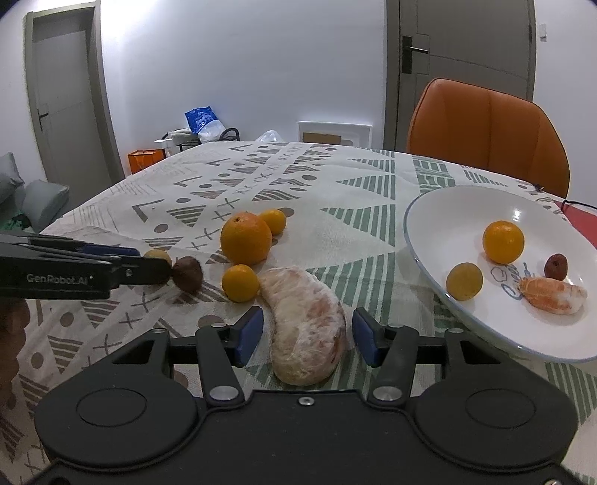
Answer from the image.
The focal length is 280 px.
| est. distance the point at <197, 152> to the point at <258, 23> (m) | 1.49 |
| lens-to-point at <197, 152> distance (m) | 0.51 |
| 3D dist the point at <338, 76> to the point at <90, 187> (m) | 2.41 |
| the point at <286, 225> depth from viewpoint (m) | 0.26 |
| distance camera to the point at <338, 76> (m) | 1.42 |
